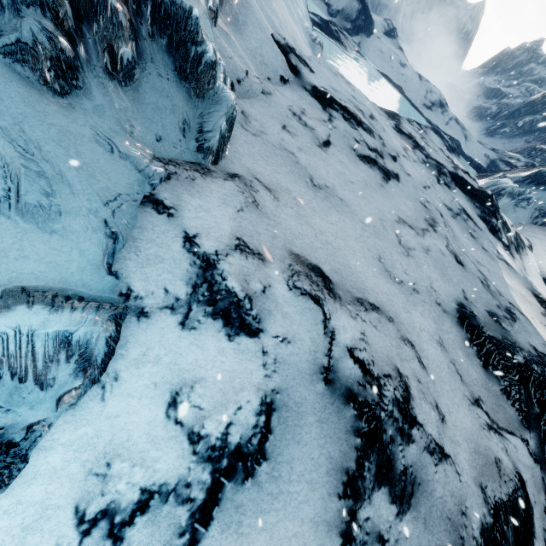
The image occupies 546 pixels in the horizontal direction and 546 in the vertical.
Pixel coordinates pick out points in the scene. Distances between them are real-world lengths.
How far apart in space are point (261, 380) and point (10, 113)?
3513mm

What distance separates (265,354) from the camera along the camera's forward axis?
3240 mm

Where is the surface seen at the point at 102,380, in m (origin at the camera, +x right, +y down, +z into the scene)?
(-1.47, 0.93, 2.37)

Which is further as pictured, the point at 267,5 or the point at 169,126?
the point at 267,5

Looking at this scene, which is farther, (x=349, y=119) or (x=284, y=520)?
(x=349, y=119)

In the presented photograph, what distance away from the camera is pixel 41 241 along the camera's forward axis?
2.46m

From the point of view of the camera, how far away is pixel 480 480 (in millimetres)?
4133

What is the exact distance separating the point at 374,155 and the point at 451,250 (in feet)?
14.1

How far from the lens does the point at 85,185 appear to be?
2850 mm

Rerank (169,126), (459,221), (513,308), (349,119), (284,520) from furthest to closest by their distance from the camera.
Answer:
(459,221)
(349,119)
(513,308)
(169,126)
(284,520)

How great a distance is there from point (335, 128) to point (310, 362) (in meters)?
8.43

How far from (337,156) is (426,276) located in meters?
4.32

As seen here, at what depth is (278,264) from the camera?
407 cm

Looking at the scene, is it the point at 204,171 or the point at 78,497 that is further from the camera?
the point at 204,171

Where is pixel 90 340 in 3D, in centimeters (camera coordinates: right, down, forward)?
(-145, 54, 218)

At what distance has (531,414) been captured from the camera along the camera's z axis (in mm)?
6090

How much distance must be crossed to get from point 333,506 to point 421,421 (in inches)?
76.0

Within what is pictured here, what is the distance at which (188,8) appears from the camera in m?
3.92

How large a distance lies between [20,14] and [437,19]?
362 ft

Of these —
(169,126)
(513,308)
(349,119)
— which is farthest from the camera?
(349,119)

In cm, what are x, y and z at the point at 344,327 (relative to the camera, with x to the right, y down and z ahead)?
(107, 81, 411)

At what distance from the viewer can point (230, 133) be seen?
5109mm

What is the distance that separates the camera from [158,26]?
12.5 feet
